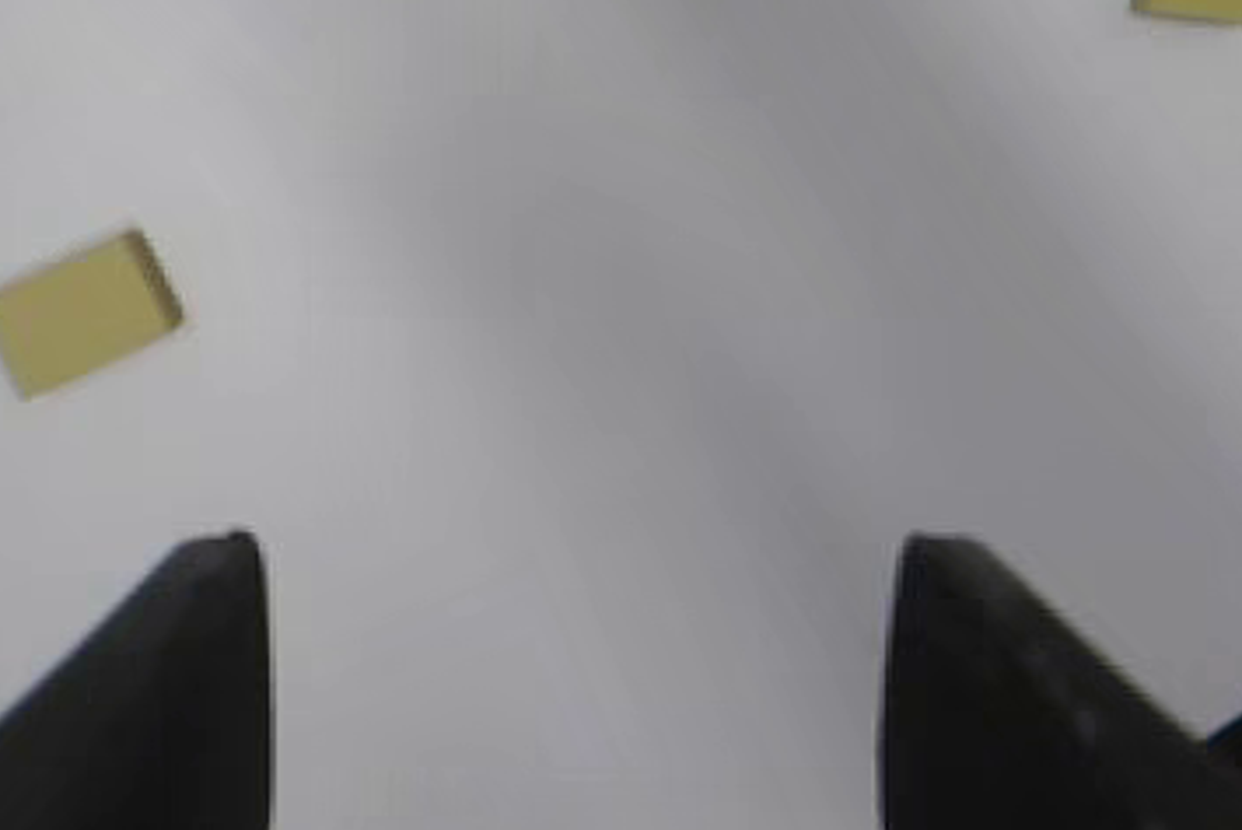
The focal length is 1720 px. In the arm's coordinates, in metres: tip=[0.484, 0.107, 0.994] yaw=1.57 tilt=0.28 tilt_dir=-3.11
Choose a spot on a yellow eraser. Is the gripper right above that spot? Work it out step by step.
Yellow eraser: at (71, 316)
Going straight down, the gripper lands at: (560, 270)
Offset right in the image ≈ -0.093 m
Offset up in the image ≈ -0.008 m
Image right, in the arm's axes = (cos(yaw), sin(yaw)) = (cos(1.57), sin(1.57)) = (0.001, 1.000)
Image up, in the arm's axes = (-sin(yaw), cos(yaw)) = (-1.000, 0.001)
Move = offset right × image right + offset up × image up = -0.093 × (0.001, 1.000) + (-0.008) × (-1.000, 0.001) = (0.008, -0.093) m
Goal = tip + move = (0.484, 0.107) + (0.008, -0.093) = (0.492, 0.014) m
Length of the move = √(0.008² + (-0.093)²) = 0.093 m
Lined up (within 0.02 m)? 0.093 ≥ 0.02, so no
